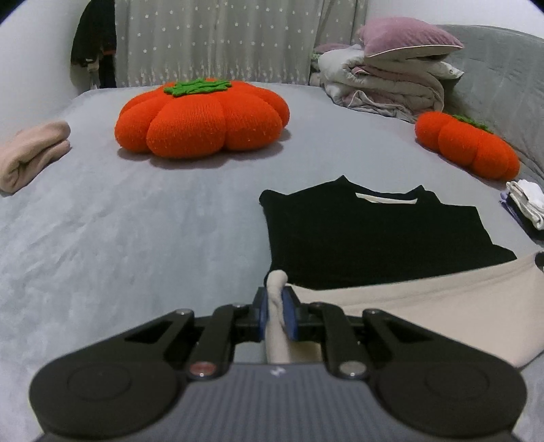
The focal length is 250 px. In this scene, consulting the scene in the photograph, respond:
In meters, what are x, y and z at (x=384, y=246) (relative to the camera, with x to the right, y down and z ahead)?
(0.123, 0.014, 0.275)

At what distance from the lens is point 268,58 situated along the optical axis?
191.8cm

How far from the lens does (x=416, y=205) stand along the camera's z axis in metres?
0.355

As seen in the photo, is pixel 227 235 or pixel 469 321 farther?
pixel 227 235

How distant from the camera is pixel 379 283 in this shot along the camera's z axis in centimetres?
23.3

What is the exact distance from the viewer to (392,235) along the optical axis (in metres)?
0.293

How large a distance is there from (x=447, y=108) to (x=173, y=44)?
7.239 ft

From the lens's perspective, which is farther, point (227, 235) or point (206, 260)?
point (227, 235)

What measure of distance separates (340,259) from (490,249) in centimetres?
27.2

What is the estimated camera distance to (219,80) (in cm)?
51.4

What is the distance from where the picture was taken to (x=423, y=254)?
271 millimetres

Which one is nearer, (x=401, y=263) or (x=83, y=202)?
(x=401, y=263)

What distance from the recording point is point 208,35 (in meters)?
1.669

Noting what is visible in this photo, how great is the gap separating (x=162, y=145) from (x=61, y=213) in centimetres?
19.8

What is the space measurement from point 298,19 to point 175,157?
223.9cm

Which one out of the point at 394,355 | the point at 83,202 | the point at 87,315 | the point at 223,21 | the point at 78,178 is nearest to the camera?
the point at 394,355

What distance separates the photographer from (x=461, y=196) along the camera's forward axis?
0.432m

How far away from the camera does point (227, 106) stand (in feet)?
1.322

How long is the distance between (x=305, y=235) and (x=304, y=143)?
1.058 ft

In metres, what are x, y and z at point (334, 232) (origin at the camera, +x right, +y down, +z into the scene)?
(0.064, -0.003, 0.282)

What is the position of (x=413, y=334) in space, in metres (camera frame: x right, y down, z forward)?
(0.048, 0.035, 0.076)

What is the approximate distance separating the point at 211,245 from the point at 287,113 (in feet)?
1.262

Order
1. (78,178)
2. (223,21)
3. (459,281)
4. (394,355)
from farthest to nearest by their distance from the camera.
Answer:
1. (223,21)
2. (78,178)
3. (459,281)
4. (394,355)
